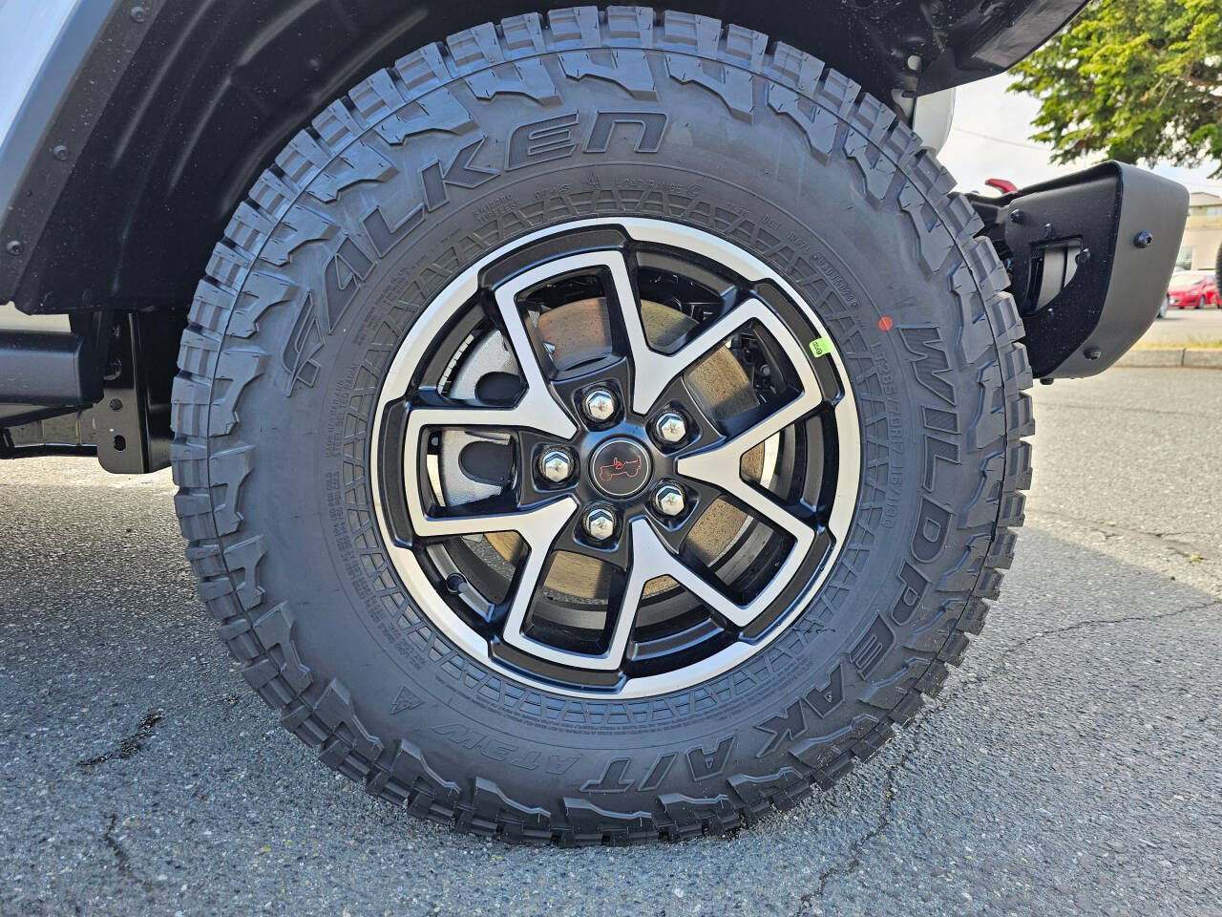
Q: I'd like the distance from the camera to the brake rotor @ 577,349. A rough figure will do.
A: The estimated depth of the brake rotor @ 577,349 from the camera is 101 cm.
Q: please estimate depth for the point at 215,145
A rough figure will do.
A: The point at 215,145 is at a depth of 98 cm.
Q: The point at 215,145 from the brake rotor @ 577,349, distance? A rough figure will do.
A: The point at 215,145 and the brake rotor @ 577,349 are 39 cm apart.
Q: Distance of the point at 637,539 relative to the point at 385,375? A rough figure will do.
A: The straight-line distance between the point at 385,375 and the point at 637,539 is 27 cm.
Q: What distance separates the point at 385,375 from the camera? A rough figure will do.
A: The range from the camera to the point at 385,375 is 91 cm.
